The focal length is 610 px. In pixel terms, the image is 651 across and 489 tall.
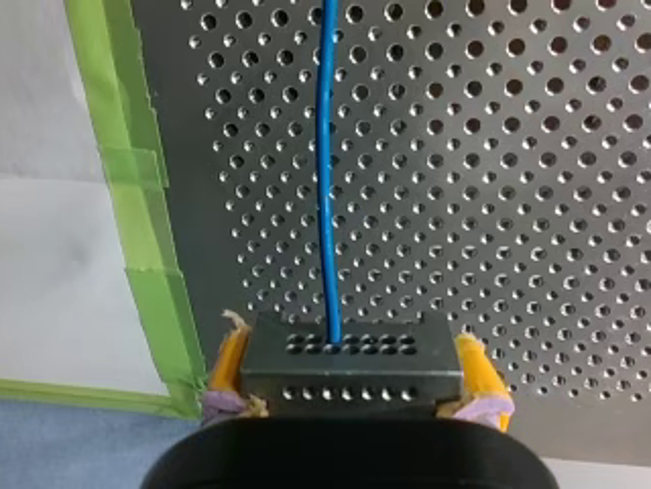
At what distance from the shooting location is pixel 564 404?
0.40m

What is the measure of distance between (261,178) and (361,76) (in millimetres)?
87

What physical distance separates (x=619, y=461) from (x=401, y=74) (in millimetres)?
309

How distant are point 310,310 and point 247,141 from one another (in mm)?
126

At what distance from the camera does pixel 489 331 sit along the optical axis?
0.39m

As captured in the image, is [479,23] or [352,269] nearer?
[479,23]

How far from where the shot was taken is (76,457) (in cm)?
59.3

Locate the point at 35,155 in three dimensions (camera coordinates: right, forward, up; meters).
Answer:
(-0.184, 0.398, 0.056)

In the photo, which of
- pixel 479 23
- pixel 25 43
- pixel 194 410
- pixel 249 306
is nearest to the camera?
pixel 479 23

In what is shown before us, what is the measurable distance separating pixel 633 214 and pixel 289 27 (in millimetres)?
206

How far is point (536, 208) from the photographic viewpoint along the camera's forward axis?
13.22 inches

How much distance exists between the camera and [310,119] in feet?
1.11

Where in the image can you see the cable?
[326, 204]

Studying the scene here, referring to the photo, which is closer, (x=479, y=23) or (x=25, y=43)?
(x=479, y=23)

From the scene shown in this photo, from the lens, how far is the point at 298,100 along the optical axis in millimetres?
336

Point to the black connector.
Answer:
(352, 379)

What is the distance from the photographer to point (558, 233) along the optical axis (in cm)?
34.1

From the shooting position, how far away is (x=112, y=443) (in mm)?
587

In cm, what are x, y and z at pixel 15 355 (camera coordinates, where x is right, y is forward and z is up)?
(-25.4, 50.9, -9.1)
